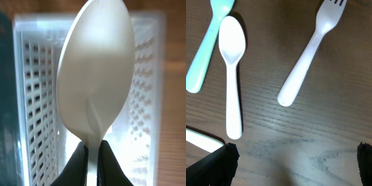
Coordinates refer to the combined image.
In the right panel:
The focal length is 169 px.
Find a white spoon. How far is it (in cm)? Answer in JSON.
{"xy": [231, 77], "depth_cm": 21.3}
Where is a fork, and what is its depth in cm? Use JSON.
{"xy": [307, 57], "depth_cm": 20.8}
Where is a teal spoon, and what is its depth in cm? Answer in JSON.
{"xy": [206, 51], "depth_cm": 20.7}
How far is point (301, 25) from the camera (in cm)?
20.2
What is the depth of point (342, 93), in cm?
22.2
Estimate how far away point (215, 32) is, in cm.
20.1
